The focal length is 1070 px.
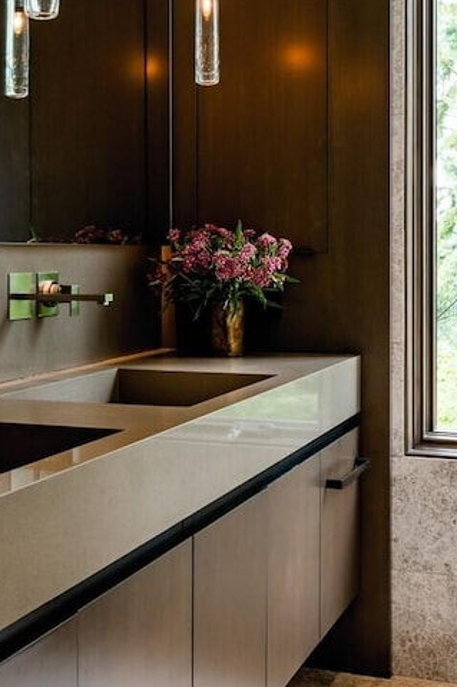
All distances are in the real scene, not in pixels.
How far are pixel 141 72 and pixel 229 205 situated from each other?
1.55 feet

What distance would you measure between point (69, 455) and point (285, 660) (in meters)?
1.17

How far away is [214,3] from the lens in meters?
2.52

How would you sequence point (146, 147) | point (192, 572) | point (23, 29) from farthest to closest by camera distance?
point (146, 147), point (23, 29), point (192, 572)

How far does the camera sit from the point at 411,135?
10.0ft

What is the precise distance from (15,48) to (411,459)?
5.22ft

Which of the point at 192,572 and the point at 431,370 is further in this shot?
the point at 431,370

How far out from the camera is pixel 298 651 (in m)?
2.56

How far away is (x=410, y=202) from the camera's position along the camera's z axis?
307 centimetres

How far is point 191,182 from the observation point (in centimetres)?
319

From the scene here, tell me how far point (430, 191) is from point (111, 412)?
5.17 feet

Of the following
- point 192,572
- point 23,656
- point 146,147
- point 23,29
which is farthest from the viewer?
point 146,147

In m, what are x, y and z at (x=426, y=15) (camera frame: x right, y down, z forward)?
(0.57, -0.95, 3.07)

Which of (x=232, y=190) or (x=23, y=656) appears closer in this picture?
(x=23, y=656)

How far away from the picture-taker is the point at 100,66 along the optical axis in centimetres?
283

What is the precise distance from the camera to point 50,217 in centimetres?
256

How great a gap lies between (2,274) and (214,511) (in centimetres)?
72

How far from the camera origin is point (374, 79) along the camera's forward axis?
300 cm

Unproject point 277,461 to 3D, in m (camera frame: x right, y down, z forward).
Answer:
(0.10, 0.24, 2.29)

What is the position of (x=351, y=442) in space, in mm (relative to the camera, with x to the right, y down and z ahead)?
(335, 268, 2998)

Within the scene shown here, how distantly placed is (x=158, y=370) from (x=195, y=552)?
0.81 metres

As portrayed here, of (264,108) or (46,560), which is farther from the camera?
(264,108)

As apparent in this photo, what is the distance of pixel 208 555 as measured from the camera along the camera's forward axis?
1.94 meters
